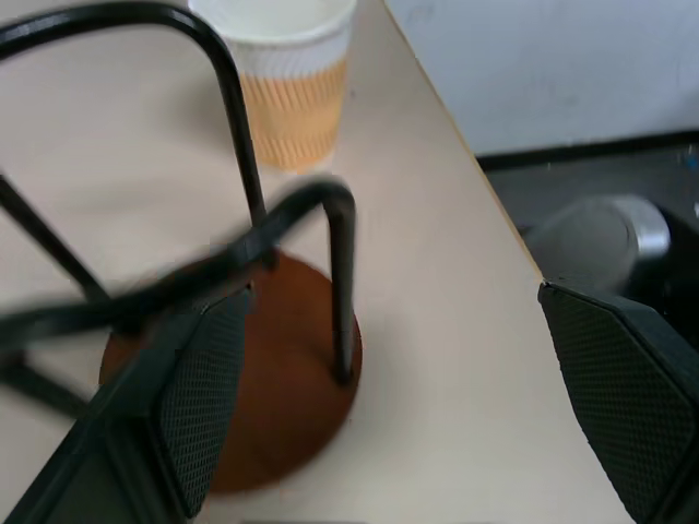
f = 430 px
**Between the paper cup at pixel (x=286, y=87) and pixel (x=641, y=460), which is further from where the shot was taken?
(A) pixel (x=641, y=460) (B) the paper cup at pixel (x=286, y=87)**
(B)

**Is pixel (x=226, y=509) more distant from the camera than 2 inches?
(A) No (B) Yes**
(B)

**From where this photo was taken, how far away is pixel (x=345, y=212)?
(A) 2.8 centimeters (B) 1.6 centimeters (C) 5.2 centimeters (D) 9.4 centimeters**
(D)

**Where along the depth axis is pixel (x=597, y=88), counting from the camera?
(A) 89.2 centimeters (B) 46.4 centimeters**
(A)

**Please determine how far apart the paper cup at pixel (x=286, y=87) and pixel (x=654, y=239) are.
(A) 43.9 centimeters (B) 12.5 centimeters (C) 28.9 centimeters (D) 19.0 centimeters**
(C)

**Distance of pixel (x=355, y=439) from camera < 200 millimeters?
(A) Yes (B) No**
(A)

